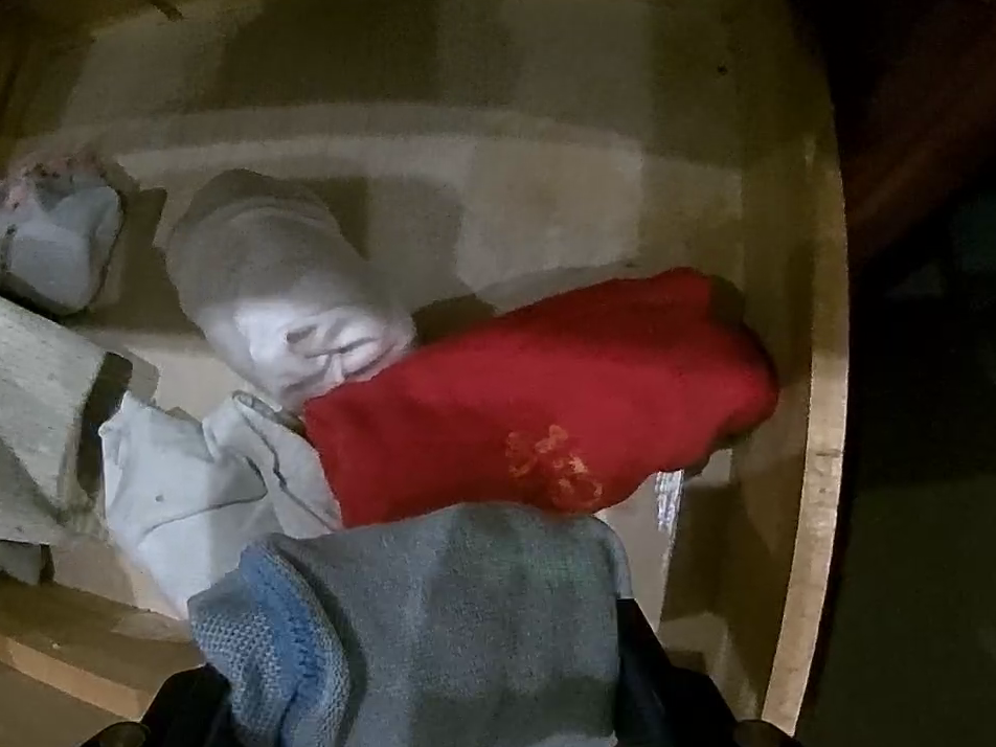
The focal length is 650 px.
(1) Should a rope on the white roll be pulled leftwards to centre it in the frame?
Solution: no
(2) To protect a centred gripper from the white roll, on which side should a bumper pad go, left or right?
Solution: left
